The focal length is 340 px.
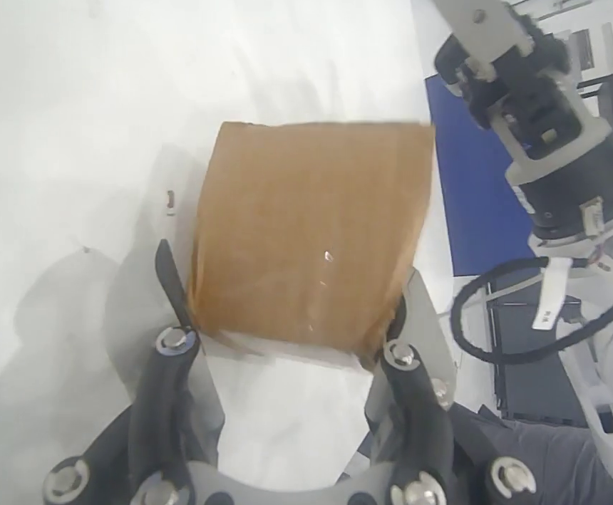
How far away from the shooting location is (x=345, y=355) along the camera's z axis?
11.1cm

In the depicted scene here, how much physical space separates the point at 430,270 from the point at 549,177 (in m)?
0.31

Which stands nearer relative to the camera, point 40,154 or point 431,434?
point 431,434

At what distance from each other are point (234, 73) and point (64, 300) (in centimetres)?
15.1

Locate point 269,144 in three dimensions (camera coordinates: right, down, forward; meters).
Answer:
(-0.013, -0.038, 0.123)

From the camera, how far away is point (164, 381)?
0.08 m

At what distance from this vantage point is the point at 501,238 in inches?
25.83

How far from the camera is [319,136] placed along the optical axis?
120 mm

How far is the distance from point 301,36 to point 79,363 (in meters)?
0.26

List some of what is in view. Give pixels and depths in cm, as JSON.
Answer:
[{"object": "carton", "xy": [311, 231], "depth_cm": 11.0}]

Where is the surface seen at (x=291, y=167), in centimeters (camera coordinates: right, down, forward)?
(-0.5, -2.9, 11.7)

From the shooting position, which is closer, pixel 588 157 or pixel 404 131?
pixel 404 131

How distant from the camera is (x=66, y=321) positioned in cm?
11.2

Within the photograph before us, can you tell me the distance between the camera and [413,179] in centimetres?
10.8

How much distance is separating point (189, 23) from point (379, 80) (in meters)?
0.27

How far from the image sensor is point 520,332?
421.5cm

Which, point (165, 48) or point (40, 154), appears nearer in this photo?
point (40, 154)

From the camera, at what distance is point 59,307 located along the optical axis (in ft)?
0.36
